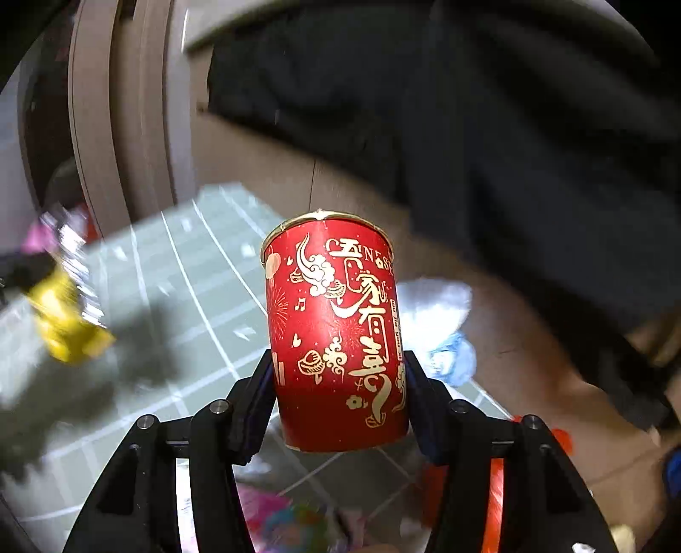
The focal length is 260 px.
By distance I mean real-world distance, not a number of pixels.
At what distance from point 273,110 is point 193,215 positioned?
0.575ft

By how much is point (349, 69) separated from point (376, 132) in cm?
6.0

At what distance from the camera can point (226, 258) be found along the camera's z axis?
0.260 meters

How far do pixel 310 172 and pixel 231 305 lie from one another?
15.9 centimetres

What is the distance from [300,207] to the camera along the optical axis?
0.300m

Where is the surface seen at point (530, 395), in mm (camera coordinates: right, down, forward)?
(161, 91, 162)

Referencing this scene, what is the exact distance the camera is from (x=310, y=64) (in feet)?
0.552

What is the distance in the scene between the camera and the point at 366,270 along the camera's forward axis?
0.309 ft

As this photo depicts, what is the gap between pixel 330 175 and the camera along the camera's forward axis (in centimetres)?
24.2

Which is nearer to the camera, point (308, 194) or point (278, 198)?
point (308, 194)

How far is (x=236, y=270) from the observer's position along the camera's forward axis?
24.9 centimetres

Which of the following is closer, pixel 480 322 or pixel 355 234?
pixel 355 234

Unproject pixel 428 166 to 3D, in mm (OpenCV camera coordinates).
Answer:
(48, -65, 123)

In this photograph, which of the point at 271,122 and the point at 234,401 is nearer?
the point at 234,401

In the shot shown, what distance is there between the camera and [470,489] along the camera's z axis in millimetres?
40

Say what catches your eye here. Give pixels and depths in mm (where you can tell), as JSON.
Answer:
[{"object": "yellow wrapper", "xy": [64, 323]}, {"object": "red paper cup", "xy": [336, 332], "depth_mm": 84}, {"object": "colourful wrapper", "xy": [290, 523]}]

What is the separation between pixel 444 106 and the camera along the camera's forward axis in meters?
0.110

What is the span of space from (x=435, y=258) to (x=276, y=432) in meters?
0.173
